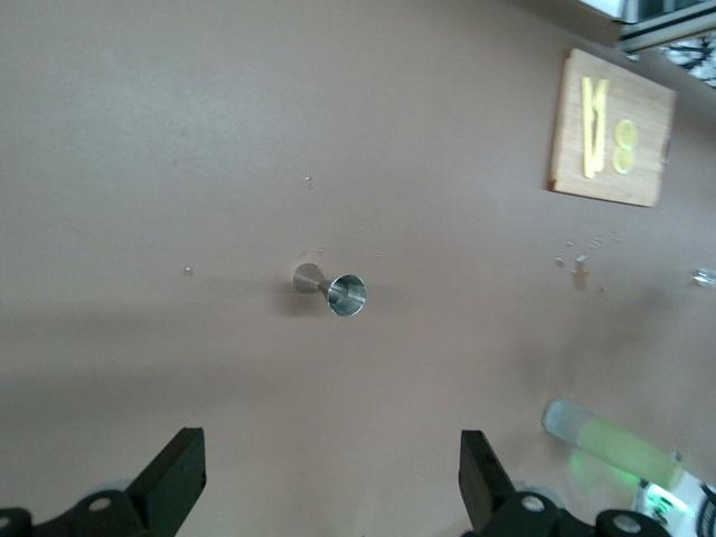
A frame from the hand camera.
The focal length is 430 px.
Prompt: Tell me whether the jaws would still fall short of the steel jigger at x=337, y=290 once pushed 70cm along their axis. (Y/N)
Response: N

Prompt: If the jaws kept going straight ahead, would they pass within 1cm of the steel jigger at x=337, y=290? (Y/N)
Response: N

